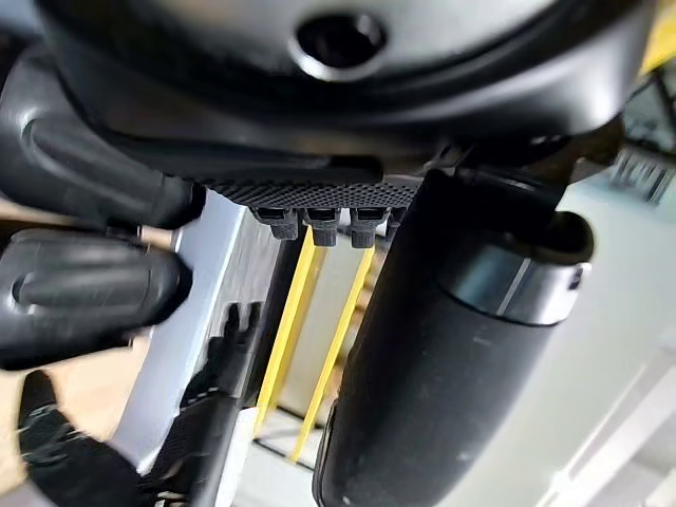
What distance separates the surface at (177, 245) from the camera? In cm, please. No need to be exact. About 50 cm.
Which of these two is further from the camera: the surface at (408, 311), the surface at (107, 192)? The surface at (107, 192).
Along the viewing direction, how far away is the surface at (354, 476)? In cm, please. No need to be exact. About 9 cm.
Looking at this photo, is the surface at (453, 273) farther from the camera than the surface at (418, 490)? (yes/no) No.
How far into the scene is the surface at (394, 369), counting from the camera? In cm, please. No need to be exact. About 7 cm.
